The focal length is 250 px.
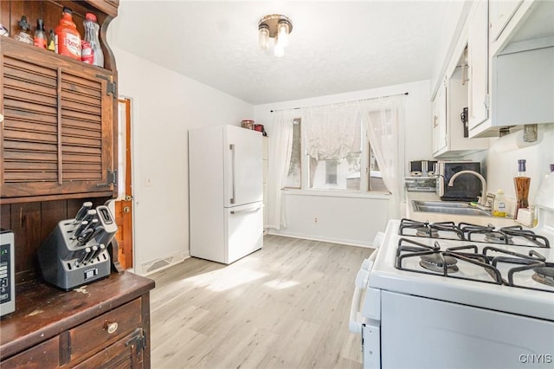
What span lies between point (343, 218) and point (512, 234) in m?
2.99

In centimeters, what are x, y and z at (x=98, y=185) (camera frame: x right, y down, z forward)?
(-83, 1, 118)

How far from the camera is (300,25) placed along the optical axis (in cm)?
221

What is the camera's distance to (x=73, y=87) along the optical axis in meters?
1.08

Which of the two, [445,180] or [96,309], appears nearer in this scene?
[96,309]

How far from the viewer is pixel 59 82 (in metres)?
1.03

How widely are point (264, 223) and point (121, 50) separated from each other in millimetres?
3351

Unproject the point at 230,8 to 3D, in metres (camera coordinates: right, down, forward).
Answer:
(-0.36, -1.37, 1.97)

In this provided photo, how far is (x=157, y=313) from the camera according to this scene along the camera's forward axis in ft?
7.08

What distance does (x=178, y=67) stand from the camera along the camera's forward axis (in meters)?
3.12

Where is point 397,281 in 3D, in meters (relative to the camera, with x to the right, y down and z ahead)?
(0.37, 0.30, 0.77)

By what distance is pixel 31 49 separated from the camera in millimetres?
951

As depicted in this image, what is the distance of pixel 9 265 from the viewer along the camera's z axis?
860 millimetres

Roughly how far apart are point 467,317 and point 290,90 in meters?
3.79

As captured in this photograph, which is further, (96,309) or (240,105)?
(240,105)

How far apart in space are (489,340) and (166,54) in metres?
3.29

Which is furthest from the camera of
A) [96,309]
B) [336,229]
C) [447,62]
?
[336,229]

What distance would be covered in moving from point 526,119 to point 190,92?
3434 mm

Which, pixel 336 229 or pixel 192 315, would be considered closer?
pixel 192 315

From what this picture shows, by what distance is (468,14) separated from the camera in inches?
62.9

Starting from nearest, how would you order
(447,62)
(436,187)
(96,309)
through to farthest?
(96,309) → (447,62) → (436,187)

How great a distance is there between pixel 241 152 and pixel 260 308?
1.95 m

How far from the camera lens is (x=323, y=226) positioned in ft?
14.4
